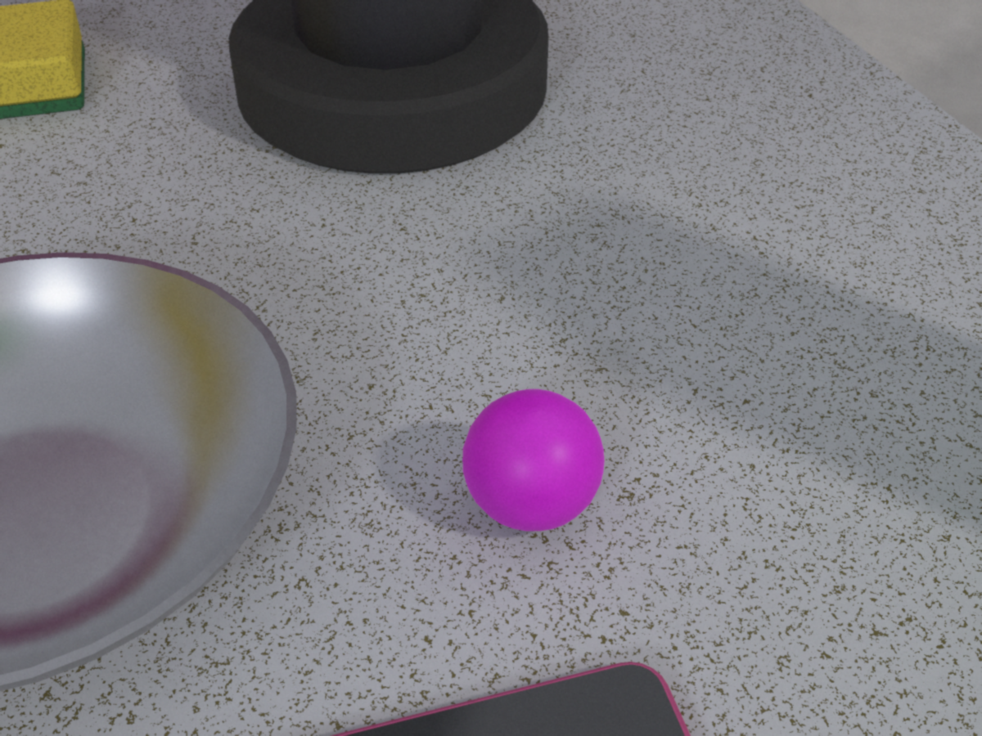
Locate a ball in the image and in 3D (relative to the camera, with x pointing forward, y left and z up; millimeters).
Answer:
(533,460), at (343, -12, -26)

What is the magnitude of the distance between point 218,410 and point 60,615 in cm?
8.0

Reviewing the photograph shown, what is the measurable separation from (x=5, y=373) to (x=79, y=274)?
0.041 meters

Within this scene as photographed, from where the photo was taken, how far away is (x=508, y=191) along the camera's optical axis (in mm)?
504

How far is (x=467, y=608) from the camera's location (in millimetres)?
351

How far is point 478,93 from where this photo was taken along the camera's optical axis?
49.8 centimetres

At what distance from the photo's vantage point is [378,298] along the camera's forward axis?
0.453 m

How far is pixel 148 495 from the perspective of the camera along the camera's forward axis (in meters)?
0.377

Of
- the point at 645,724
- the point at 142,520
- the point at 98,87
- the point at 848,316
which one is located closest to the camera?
the point at 645,724

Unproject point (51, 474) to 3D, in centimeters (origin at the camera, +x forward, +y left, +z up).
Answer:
(38.3, 13.9, -3.4)

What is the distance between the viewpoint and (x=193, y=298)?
39.8 centimetres

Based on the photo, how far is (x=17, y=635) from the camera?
1.113 ft

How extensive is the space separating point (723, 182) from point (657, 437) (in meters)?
0.153

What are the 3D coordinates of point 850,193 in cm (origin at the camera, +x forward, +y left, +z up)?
(50.3, -15.0, 7.3)

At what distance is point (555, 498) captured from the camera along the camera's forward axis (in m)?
0.347

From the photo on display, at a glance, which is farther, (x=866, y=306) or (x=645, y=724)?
(x=866, y=306)

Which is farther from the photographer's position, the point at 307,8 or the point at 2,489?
the point at 307,8

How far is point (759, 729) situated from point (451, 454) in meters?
0.131
